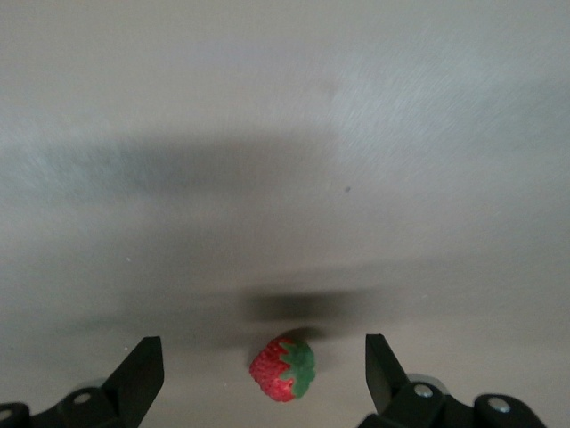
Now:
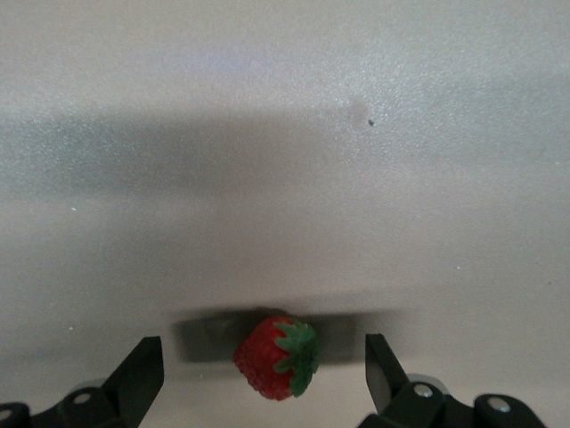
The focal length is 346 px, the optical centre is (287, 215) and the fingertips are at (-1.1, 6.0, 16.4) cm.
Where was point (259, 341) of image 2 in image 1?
[267, 358]
